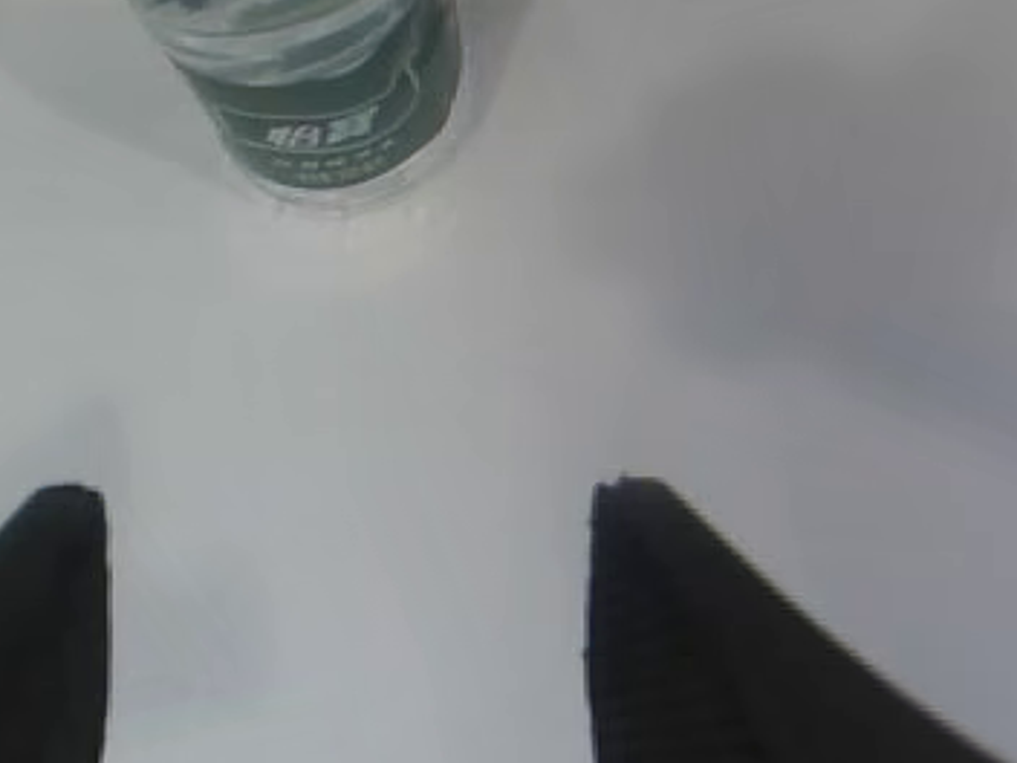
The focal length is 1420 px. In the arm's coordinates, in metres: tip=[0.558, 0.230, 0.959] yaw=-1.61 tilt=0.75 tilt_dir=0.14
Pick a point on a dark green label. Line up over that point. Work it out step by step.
Dark green label: pixel (339, 131)
Going straight down, the gripper lands at: (483, 682)
Offset right in the image ≈ -0.022 m
Offset up in the image ≈ 0.102 m
Image right, in the arm's axes = (cos(yaw), sin(yaw)) = (cos(-1.61), sin(-1.61)) = (-0.039, -0.999)
Image up, in the arm's axes = (-sin(yaw), cos(yaw)) = (0.999, -0.039)
Move = offset right × image right + offset up × image up = -0.022 × (-0.039, -0.999) + 0.102 × (0.999, -0.039) = (0.103, 0.018) m
New position = tip + move = (0.558, 0.230) + (0.103, 0.018) = (0.661, 0.248) m
Distance to move = √(0.103² + 0.018²) = 0.105 m
Lined up before the move (within 0.02 m)? 0.105 ≥ 0.02, so no
